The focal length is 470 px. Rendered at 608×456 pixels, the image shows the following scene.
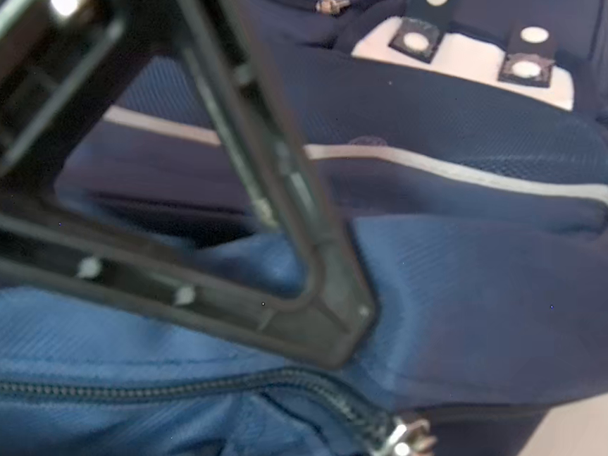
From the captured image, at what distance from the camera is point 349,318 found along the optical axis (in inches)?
3.37

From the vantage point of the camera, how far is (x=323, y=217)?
0.267ft

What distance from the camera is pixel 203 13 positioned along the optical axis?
0.225 feet

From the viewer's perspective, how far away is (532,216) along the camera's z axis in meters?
0.160

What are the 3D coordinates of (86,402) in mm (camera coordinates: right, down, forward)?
(-42, 32, 90)

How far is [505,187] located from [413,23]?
146 mm

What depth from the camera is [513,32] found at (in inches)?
10.62

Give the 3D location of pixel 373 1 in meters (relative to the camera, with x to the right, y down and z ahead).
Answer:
(0.041, -0.126, 0.291)

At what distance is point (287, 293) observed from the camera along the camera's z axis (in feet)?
0.278

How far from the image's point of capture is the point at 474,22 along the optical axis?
0.899 feet

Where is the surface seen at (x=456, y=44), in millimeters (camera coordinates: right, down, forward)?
(84, -94, 268)

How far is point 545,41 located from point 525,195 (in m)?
0.143

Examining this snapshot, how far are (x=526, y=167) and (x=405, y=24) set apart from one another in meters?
0.139

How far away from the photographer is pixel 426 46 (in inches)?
10.40

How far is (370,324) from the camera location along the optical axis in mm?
87

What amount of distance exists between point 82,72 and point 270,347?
4.8 centimetres
